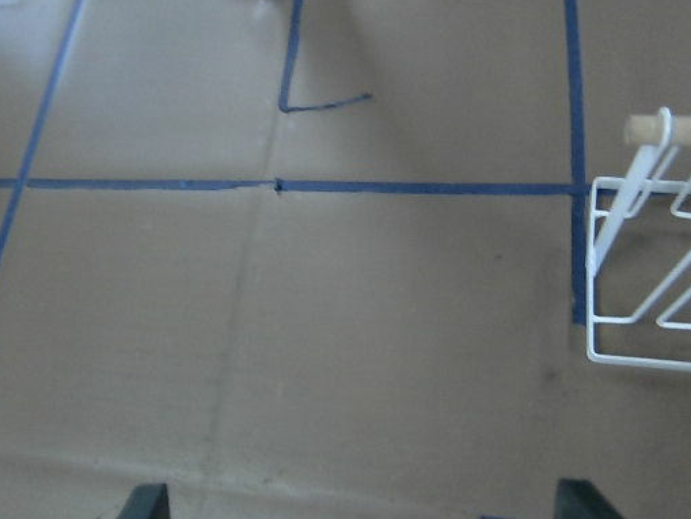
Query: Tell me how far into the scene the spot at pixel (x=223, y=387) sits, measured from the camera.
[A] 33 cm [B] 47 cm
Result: B
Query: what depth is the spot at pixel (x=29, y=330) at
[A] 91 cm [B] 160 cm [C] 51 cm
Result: C
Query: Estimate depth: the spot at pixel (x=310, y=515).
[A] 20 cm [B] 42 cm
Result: B
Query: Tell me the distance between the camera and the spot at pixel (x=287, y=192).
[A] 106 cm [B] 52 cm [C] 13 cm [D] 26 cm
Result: B
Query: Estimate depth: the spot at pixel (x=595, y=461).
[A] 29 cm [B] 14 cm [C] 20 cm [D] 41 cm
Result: D
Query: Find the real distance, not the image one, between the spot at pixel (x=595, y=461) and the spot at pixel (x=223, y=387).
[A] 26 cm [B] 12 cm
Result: A
